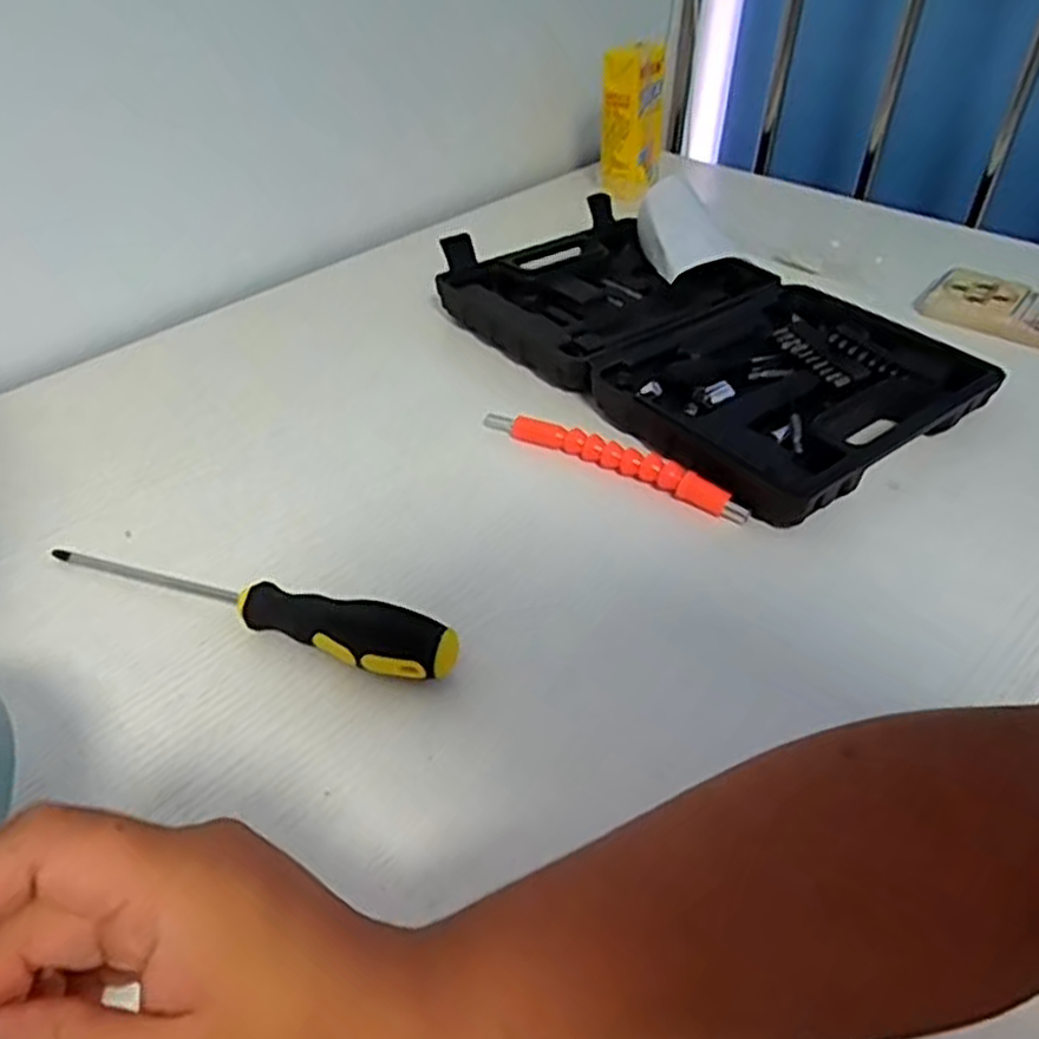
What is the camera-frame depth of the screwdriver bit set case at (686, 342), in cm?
57.2
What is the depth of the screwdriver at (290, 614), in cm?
38.7
